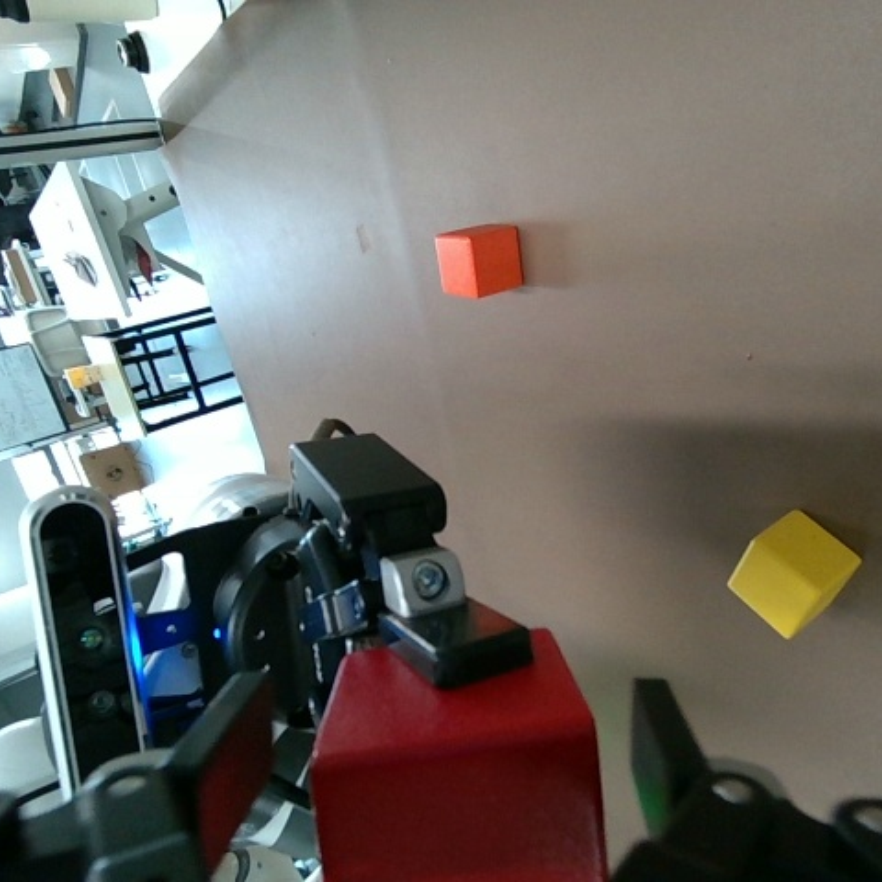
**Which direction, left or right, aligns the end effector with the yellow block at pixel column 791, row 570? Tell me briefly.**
The answer is right.

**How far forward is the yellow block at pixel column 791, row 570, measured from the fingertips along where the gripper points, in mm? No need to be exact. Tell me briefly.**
Roughly 251 millimeters.

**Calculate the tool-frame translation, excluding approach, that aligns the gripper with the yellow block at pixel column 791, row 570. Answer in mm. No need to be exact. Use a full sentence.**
The gripper should go 183 millimeters to the right and 45 millimeters down.

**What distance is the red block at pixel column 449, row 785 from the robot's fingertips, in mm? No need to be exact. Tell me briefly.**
50 millimeters.

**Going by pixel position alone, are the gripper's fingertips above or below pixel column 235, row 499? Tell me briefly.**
In the image, the gripper's fingertips are below pixel column 235, row 499.

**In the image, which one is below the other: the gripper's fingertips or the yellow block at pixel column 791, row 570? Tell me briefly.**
In the image, the gripper's fingertips are below the yellow block at pixel column 791, row 570.

